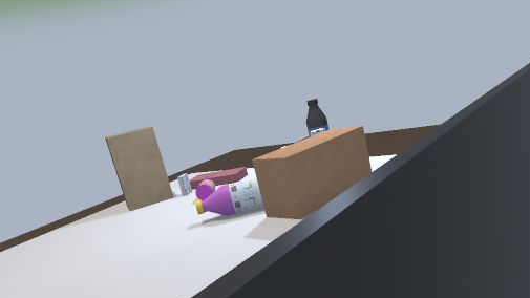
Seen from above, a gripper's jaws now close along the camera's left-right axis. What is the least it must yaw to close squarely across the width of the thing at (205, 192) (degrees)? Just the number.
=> 4
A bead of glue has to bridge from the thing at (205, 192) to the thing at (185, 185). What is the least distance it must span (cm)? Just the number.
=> 7
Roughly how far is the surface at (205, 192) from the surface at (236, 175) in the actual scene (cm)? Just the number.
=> 16
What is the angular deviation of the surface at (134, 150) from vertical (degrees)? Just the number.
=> 0
